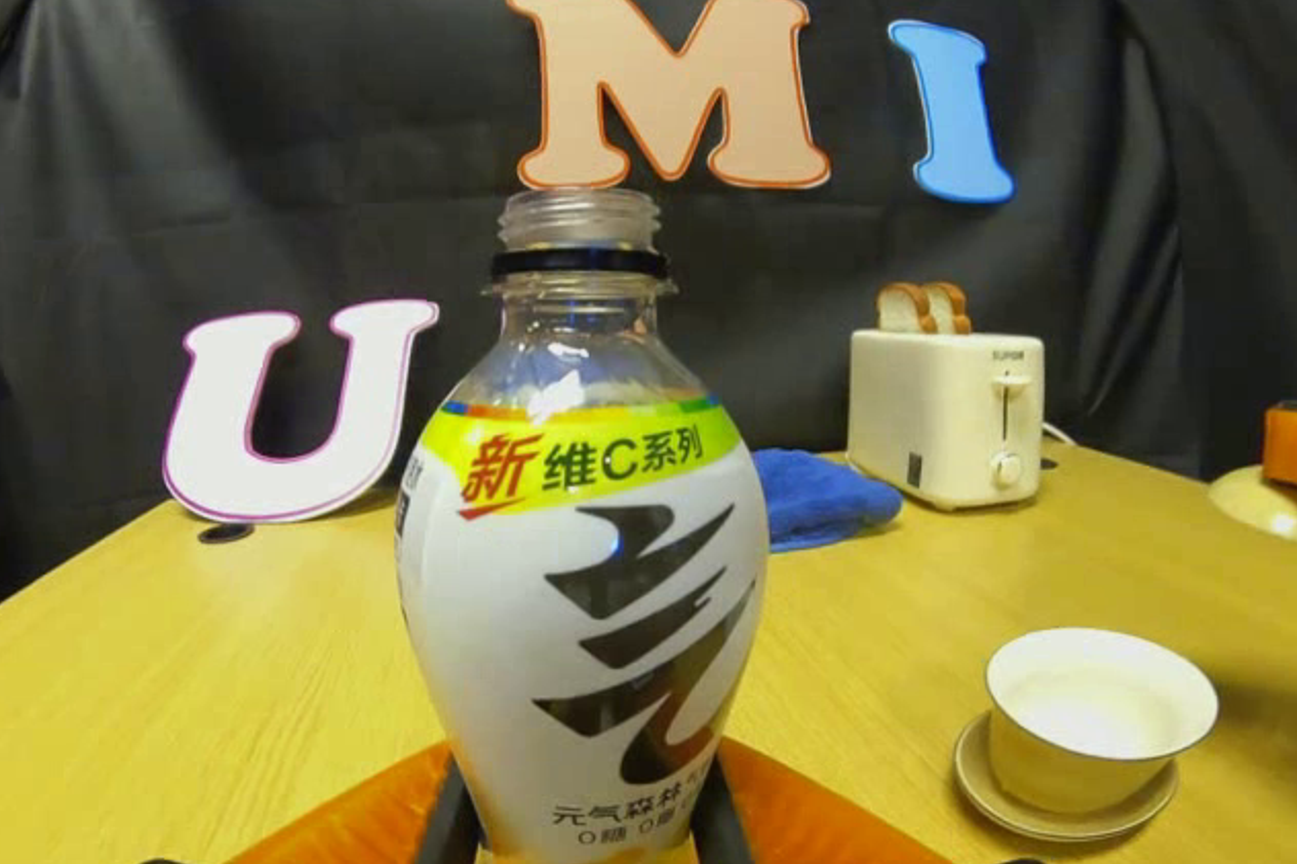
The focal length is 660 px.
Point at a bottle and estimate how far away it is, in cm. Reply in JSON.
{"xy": [577, 528], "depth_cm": 8.2}
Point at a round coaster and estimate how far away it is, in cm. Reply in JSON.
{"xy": [1051, 826], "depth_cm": 13.4}
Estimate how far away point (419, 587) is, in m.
0.090
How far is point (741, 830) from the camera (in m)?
0.093
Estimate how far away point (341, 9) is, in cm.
61.6
